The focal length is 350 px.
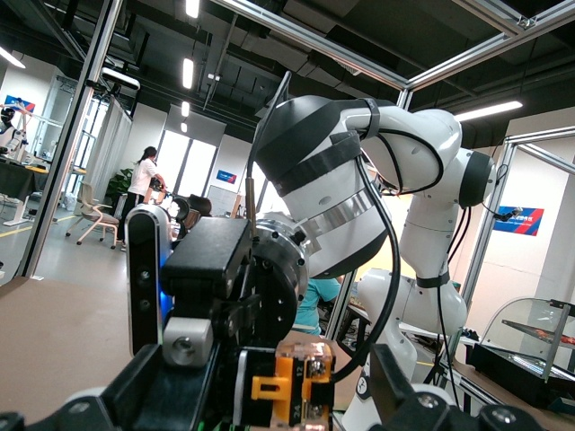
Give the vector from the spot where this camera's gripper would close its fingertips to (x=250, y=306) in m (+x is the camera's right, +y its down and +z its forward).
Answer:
(-0.012, -0.014, 0.030)

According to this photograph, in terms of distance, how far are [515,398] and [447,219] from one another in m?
1.335

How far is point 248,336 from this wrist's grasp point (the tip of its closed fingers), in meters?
0.034

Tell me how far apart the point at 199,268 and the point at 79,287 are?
128.5 centimetres

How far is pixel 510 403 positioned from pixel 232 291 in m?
1.688

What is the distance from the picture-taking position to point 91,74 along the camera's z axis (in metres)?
1.104

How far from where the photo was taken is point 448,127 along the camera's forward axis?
1.695 feet

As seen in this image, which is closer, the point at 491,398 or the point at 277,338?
the point at 277,338

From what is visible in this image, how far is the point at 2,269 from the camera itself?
108.2cm

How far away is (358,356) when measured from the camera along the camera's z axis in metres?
0.296

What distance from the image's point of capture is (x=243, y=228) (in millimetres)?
206

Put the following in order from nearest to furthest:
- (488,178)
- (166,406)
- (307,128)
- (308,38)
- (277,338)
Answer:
1. (166,406)
2. (277,338)
3. (307,128)
4. (488,178)
5. (308,38)

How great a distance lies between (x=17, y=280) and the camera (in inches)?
43.45

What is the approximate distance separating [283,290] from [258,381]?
0.110m

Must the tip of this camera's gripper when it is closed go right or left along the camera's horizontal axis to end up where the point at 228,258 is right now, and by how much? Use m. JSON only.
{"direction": "left", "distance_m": 0.020}

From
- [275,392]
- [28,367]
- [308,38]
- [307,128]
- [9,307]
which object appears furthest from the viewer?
[308,38]

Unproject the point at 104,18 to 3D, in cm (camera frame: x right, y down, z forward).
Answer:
(-59.7, -64.7, 111.0)

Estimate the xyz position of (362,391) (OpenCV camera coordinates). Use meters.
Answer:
(0.169, 0.405, 0.812)

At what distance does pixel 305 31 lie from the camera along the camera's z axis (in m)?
1.356

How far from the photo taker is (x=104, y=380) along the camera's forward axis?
0.743 metres

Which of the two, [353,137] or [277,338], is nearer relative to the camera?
[277,338]

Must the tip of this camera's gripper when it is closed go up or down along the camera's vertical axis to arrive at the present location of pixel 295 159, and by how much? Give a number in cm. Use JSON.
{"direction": "up", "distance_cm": 12.0}

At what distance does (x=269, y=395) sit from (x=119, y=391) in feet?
0.208

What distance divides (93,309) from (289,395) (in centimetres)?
113.6

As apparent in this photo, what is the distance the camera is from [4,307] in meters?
0.917

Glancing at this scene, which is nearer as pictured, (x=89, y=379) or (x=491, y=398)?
(x=89, y=379)

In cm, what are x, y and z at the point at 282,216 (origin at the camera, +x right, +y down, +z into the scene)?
(-0.8, -0.3, 34.5)
